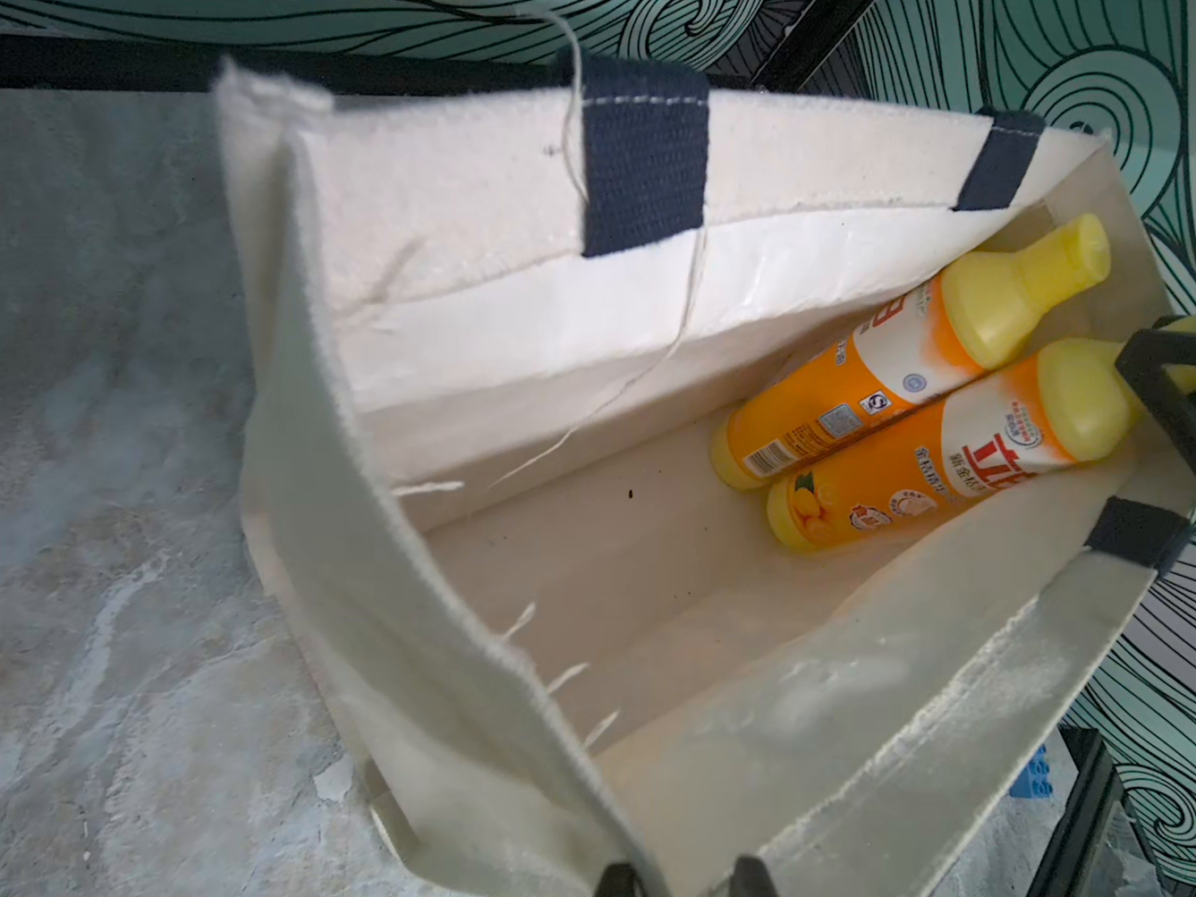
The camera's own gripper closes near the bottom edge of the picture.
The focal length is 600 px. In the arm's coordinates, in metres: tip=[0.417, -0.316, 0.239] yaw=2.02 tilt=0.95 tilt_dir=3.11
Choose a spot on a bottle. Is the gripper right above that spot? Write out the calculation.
Bottle: pixel (960, 323)
Where the gripper would land: (408, 803)
Error right in the picture: about 0.174 m
Error up in the picture: about 0.193 m
Picture right, in the arm's axes = (cos(yaw), sin(yaw)) = (cos(2.02), sin(2.02)) = (-0.434, 0.901)
Picture up, in the arm's axes = (-sin(yaw), cos(yaw)) = (-0.901, -0.434)
Move = error right * picture right + error up * picture up = 0.174 * (-0.434, 0.901) + 0.193 * (-0.901, -0.434) = (-0.249, 0.073) m
Target = tip + move = (0.417, -0.316) + (-0.249, 0.073) = (0.168, -0.243) m
Length of the move = sqrt((-0.249)^2 + 0.073^2) = 0.259 m
Lined up (within 0.02 m)? 0.259 >= 0.02, so no
